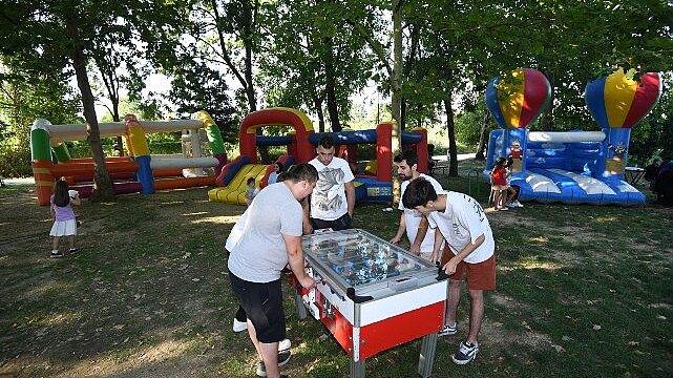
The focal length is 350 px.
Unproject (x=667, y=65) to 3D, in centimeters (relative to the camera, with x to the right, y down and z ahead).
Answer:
(266, -99, 278)

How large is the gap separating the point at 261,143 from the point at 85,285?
9.58 meters

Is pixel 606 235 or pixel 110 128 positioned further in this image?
pixel 110 128

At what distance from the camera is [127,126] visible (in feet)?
45.5

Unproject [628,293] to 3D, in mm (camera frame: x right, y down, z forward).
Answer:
(3999, 1431, 4738)

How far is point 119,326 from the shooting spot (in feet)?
13.9

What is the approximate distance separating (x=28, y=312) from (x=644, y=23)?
7.04 m

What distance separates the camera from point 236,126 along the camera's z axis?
2372 centimetres

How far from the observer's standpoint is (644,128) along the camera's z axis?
67.8 ft

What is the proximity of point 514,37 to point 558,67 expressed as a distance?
13.7ft

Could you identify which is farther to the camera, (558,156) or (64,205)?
(558,156)

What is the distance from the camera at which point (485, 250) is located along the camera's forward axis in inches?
126

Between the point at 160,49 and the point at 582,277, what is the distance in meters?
13.1

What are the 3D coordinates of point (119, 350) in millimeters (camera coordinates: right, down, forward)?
(-2371, 1758, 3773)

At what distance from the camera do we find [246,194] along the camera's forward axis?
10.1 meters

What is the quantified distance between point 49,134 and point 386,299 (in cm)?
1464

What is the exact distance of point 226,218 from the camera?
918cm

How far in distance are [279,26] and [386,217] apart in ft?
17.6

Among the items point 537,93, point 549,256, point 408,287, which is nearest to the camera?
point 408,287

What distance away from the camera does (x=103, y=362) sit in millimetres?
3586

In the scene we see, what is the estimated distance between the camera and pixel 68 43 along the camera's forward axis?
905 cm

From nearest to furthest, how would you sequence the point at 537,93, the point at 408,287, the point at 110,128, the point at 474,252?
the point at 408,287
the point at 474,252
the point at 537,93
the point at 110,128

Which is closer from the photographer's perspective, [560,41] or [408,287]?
[408,287]
